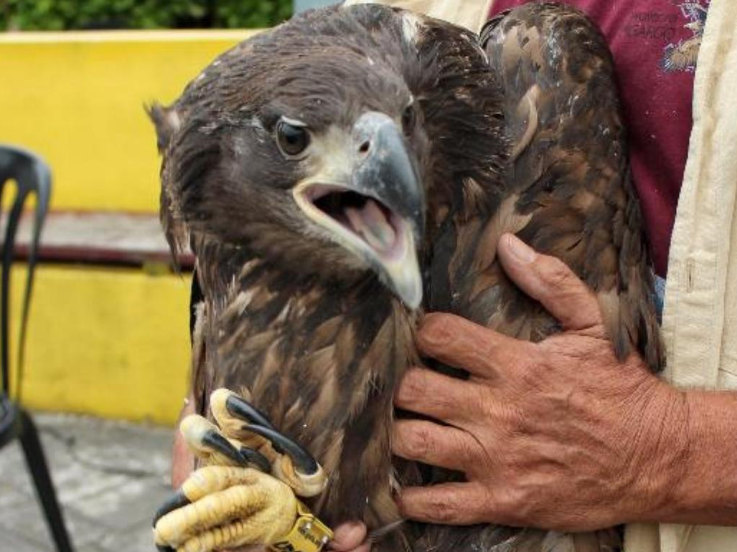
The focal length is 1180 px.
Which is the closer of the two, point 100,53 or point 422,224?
point 422,224

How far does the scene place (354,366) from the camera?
177 centimetres

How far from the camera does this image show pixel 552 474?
1743 millimetres

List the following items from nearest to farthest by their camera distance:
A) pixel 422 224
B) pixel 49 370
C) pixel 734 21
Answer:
1. pixel 422 224
2. pixel 734 21
3. pixel 49 370

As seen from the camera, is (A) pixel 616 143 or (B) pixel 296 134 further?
(A) pixel 616 143

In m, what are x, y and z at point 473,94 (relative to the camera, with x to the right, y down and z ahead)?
(0.15, -0.27, 1.72)

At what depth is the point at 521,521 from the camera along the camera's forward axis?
5.81ft

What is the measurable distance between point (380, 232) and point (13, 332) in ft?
18.7

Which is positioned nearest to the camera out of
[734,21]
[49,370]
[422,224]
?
[422,224]

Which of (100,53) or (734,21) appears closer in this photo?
(734,21)

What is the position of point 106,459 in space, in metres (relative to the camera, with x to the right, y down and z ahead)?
(-1.32, 0.92, 5.93)

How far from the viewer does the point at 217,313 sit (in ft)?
6.17

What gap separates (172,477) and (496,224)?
895mm

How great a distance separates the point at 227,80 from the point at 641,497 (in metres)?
0.85

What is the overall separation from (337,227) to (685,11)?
0.68 m

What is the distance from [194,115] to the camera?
1.65m

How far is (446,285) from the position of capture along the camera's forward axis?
5.97 ft

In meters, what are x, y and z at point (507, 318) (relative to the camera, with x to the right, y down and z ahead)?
(0.21, 0.07, 1.81)

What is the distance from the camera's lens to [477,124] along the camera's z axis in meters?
1.72

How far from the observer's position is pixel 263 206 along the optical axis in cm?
159

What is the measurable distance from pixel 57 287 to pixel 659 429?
17.3 ft

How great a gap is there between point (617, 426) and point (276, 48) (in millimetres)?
735

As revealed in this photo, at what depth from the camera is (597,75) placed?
5.96ft
